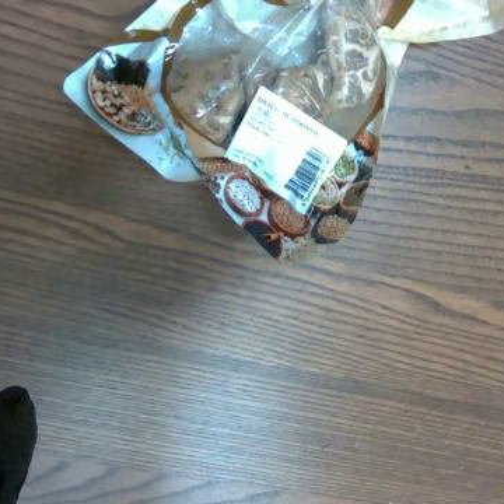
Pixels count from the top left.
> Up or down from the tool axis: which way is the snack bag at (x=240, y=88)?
up
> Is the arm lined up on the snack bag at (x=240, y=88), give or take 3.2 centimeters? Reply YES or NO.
NO
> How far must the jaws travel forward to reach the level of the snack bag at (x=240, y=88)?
about 0.137 meters
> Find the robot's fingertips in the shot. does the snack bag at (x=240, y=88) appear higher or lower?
higher
